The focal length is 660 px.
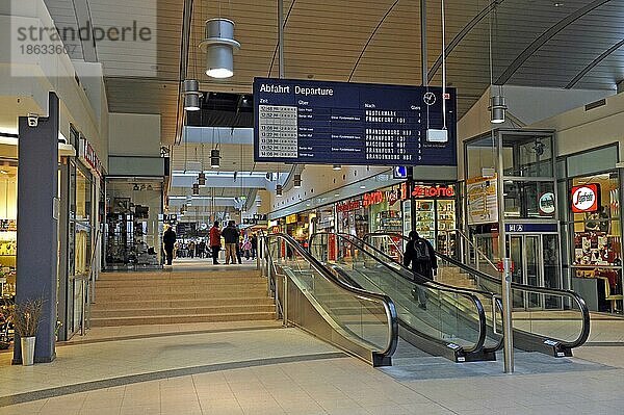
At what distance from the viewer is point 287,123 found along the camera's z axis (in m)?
9.32

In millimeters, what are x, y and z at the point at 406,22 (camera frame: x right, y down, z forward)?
(1944, -3824, 13719)

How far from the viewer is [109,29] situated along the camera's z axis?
13.2 m

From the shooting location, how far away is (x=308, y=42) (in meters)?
14.3

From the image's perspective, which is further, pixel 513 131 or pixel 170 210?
pixel 170 210

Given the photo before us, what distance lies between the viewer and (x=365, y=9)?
43.2 ft

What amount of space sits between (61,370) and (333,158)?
4.53 metres

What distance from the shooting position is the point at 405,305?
9.88 meters

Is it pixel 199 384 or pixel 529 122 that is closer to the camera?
pixel 199 384

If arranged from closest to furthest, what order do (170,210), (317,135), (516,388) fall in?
(516,388)
(317,135)
(170,210)

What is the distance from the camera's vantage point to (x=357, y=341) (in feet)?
27.7

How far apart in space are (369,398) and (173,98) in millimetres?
12938

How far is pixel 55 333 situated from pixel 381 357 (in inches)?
173

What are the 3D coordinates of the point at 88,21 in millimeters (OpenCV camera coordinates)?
(-4316, -3602, 12852)

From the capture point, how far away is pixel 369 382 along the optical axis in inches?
263

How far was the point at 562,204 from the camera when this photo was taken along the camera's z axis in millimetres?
15742

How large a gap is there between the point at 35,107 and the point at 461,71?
36.8ft

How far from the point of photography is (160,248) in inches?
778

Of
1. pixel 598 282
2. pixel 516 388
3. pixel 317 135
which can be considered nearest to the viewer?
pixel 516 388

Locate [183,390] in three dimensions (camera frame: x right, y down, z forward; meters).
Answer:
(-1.23, 1.75, 6.36)

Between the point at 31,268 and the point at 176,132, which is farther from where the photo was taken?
the point at 176,132

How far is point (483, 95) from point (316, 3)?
6.13 meters

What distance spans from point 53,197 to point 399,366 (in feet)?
15.1
